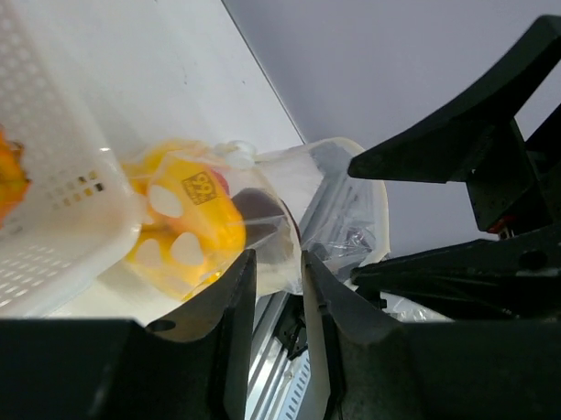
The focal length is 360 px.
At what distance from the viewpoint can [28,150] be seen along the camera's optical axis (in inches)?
11.05

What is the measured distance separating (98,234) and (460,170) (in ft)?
0.87

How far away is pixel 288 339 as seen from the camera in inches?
21.45

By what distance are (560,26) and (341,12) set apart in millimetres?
510

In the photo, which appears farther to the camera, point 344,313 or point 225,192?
point 225,192

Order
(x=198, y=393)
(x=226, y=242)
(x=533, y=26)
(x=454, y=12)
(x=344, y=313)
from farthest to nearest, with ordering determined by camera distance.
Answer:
(x=454, y=12)
(x=226, y=242)
(x=533, y=26)
(x=344, y=313)
(x=198, y=393)

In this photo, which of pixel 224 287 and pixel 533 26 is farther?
pixel 533 26

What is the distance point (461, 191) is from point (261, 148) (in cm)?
41.6

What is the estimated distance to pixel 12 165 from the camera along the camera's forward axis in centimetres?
22.9

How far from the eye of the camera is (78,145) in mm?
269

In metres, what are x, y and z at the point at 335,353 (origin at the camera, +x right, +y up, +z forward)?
(0.010, -0.027, 0.066)

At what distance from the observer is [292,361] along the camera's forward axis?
0.55m

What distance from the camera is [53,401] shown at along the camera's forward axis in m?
0.03

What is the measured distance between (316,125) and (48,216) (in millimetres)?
554

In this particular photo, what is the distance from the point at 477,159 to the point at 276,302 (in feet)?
1.32

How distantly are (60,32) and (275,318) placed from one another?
44.7cm

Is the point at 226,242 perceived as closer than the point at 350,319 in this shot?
No

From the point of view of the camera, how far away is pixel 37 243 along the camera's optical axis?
29.5 centimetres

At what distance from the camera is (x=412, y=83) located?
2.045ft

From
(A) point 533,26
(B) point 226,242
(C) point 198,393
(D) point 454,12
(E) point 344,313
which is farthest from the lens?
(D) point 454,12

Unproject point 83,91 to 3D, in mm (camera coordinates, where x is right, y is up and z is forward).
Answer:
(-206, 125, 376)

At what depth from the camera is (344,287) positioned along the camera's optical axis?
0.10 meters

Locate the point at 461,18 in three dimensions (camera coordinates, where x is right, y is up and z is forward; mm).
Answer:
(275, 291, 534)
